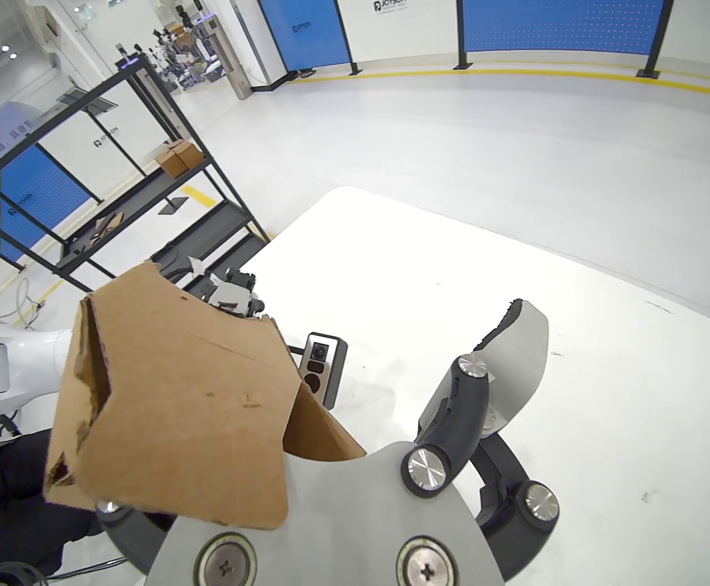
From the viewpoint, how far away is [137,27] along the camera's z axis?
141.68 inches

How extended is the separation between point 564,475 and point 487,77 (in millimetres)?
3012

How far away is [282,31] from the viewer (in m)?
3.335

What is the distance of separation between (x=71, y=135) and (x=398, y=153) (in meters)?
3.711

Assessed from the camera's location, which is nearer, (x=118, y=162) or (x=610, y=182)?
(x=610, y=182)

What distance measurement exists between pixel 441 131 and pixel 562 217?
3.711ft

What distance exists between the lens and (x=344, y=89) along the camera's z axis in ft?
10.005

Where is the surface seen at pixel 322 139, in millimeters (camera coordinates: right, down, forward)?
(-150, -1386, 2436)

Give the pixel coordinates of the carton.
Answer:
(176, 399)

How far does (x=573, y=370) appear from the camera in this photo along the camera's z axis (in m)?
0.303

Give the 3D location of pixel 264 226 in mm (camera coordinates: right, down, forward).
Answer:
(-533, -442, 1906)

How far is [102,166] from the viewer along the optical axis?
3182 mm

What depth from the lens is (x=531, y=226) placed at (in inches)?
48.10

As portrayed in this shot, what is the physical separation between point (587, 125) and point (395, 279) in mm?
2023

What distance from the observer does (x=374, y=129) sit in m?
2.250

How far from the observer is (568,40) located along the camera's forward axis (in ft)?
5.933

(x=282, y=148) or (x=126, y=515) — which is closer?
(x=126, y=515)
